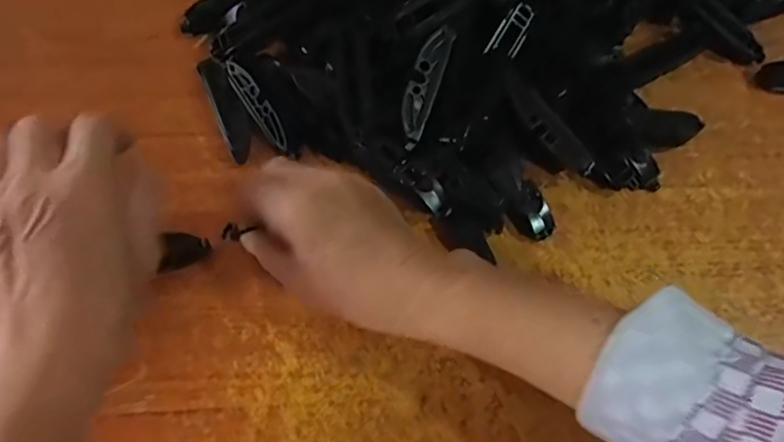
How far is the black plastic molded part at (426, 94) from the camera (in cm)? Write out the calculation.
Endpoints: (448, 27), (405, 149)
Actual size: about 8.0 cm
Size in pixels = sqrt((448 - 405)^2 + (149 - 27)^2) = 129 px
Focal length: about 570 px
Distance from the camera = focal length * actual size / size in pixels = 570 * 8.0 / 129 = 35.3 cm
